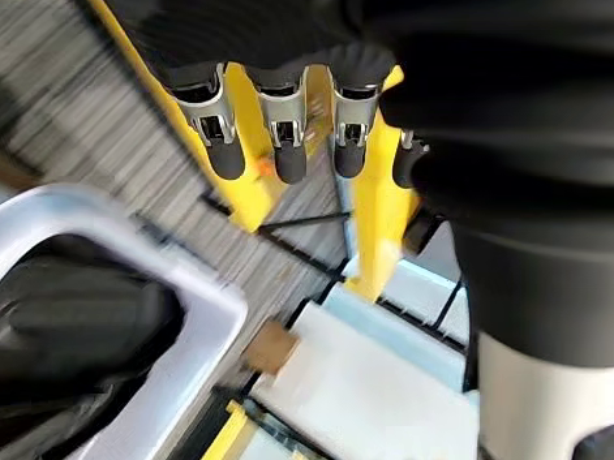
In the real scene, the surface at 99,312 and the surface at 241,439 are separated by 127.6 cm, point to point.
Between the surface at 127,141 and the surface at 218,16, the one lying at greater depth is the surface at 127,141.
From the look of it, the surface at 112,177 is 85.5 cm from the camera.
